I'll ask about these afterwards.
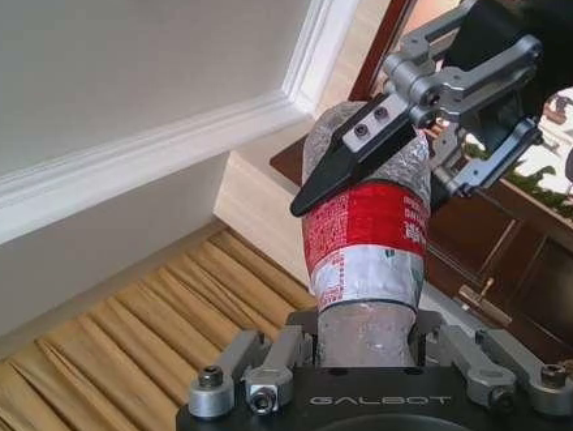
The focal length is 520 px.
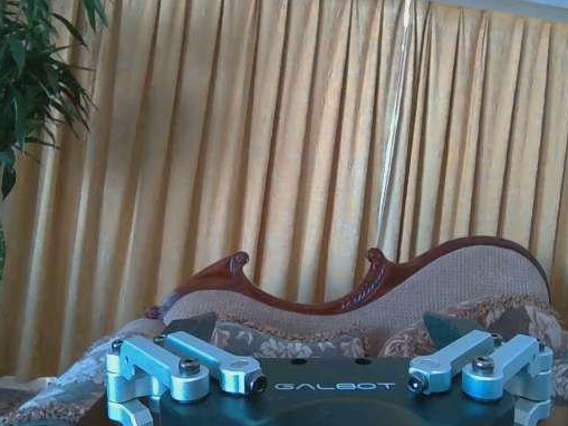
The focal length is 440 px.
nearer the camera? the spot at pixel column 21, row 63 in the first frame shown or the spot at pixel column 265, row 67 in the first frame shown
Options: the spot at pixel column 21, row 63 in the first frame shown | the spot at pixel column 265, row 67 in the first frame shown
the spot at pixel column 21, row 63 in the first frame shown
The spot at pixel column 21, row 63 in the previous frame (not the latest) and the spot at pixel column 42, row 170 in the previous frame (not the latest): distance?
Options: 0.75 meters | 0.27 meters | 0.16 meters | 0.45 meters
0.45 meters
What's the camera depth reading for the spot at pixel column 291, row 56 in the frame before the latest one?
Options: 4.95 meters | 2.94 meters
2.94 meters
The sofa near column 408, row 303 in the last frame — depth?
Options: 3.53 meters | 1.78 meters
1.78 meters
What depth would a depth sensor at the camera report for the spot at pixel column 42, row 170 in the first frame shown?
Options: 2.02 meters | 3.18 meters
2.02 meters
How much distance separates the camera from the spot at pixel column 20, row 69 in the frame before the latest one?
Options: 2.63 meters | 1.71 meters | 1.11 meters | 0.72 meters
1.71 meters
